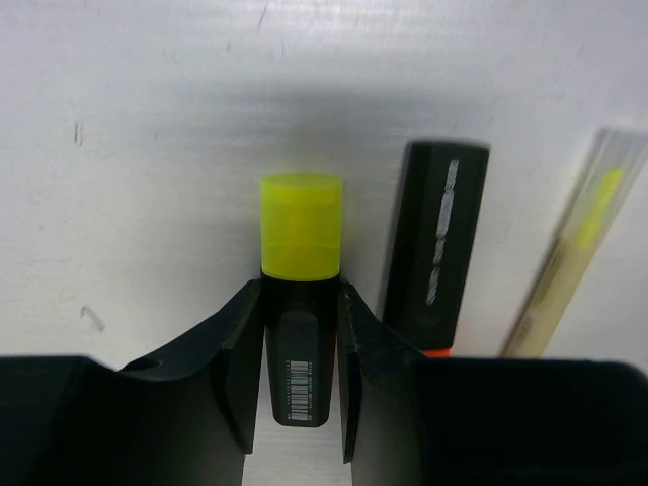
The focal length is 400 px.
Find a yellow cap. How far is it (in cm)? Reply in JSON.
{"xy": [300, 228], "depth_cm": 11.8}
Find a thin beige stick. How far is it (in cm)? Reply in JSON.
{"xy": [577, 253], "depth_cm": 14.1}
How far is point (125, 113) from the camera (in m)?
0.13
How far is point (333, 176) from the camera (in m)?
0.13
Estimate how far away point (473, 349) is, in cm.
16.2
